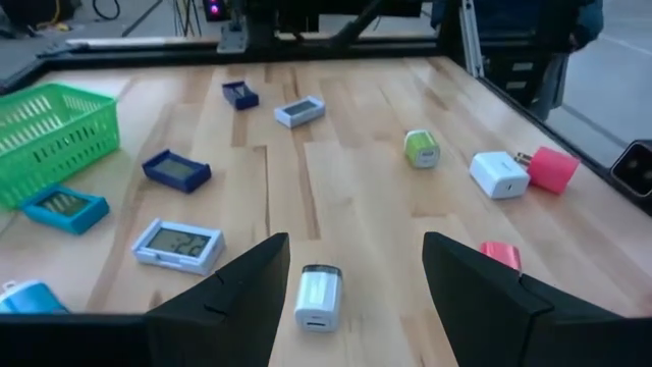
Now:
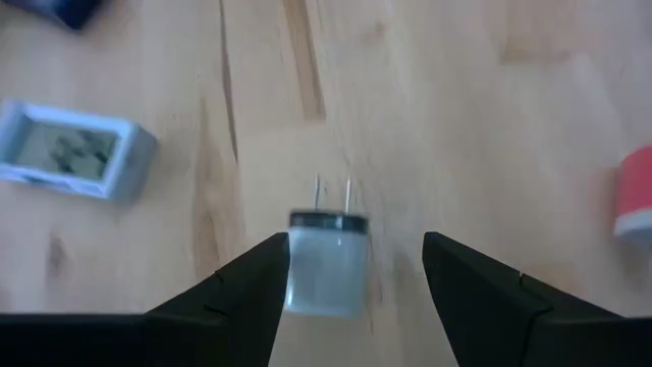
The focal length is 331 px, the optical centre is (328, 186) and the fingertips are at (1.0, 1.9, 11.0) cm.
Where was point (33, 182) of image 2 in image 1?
[156, 258]
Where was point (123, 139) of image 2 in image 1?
[213, 237]
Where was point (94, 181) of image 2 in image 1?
[193, 257]
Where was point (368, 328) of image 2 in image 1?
[343, 344]
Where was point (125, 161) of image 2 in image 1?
[212, 248]
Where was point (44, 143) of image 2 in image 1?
[167, 238]
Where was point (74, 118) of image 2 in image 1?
[187, 228]
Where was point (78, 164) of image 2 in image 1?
[185, 249]
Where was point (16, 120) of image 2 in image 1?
[155, 227]
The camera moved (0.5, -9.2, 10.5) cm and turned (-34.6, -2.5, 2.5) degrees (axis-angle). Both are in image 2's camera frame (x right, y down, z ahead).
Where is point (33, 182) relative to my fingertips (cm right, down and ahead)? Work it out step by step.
Same point in image 1: (156, 258)
Lens distortion: small
Without the rotation = (156, 258) rotated by (34.6, 2.5, -2.5) degrees = (165, 59)
Disparity in x = 165 − 33 = 132 px
Pixels from centre = 165 − 328 = -163 px
Depth = (focal length × move right − pixels from centre × move ahead) ÷ disparity = (331 × 0.5 − (-163) × 10.5) ÷ 132 = (165.5 − (-1711.5)) ÷ 132 = 1877 ÷ 132 = 14.2 cm
Right of the camera ≈ -12.9 cm
Down from the camera ≈ -0.2 cm
Offset = (right, down, depth) − fingertips = (-12.9, -0.2, 14.2) − (1.0, 1.9, 11.0) = (-13.9, -2.1, 3.2) cm
Between the fingers? no
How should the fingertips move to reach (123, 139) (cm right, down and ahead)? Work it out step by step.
Same point in image 1: (213, 237)
Lens distortion: small
Without the rotation = (213, 237) rotated by (34.6, 2.5, -2.5) degrees = (217, 32)
Disparity in y = 32 − 139 = -107 px
Pixels from centre = 32 − 186 = -154 px
Depth = (focal length × move down − pixels from centre × move ahead) ÷ disparity = (331 × (-9.2) − (-154) × 10.5) ÷ (-107) = (-3045.2 − (-1617)) ÷ (-107) = -1428.2 ÷ (-107) = 13.3 cm
Right of the camera = (x − centre x) × depth ÷ focal length = (123 − 328) × 13.3 ÷ 331 = -8.2 cm
Down from the camera = (y − centre y) × depth ÷ focal length = (139 − 186) × 13.3 ÷ 331 = -1.9 cm
Offset = (right, down, depth) − fingertips = (-8.2, -1.9, 13.3) − (1.0, 1.9, 11.0) = (-9.2, -3.8, 2.3) cm
Between the fingers? no
